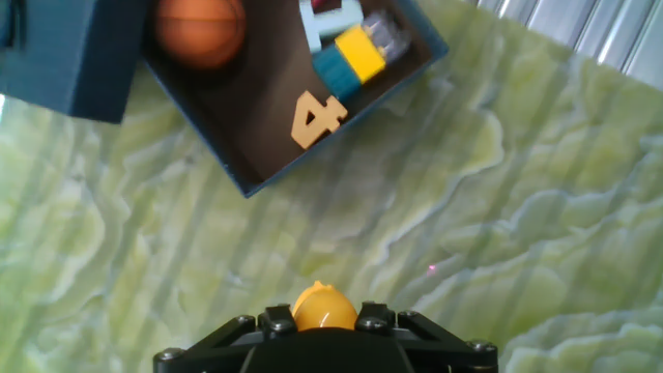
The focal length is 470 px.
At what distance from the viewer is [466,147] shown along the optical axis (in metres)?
0.341

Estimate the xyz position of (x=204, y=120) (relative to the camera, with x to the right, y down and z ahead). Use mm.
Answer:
(-85, -41, 307)

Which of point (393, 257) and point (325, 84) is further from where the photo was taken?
point (393, 257)

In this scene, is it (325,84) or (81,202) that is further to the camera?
(81,202)

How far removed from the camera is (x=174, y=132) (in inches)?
13.46

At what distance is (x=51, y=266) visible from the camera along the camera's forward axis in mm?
348

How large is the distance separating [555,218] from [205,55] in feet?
0.884

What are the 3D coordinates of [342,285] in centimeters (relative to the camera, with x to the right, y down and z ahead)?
(0.6, 7.7, 34.9)

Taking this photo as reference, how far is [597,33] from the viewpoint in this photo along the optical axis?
1.108 ft

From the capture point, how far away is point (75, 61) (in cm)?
24.2

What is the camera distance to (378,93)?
333 mm

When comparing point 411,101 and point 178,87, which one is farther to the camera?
point 411,101

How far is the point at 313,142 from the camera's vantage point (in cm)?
33.0

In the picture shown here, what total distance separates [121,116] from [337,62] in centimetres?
13.6

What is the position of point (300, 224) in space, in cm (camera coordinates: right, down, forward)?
(-2.5, 3.1, 34.6)

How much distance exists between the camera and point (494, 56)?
1.104ft

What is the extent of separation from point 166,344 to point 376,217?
0.603 ft

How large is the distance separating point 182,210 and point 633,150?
0.332 metres

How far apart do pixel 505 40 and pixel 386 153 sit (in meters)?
0.116

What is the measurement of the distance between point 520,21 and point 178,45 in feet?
0.772

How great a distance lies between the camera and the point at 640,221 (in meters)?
0.346
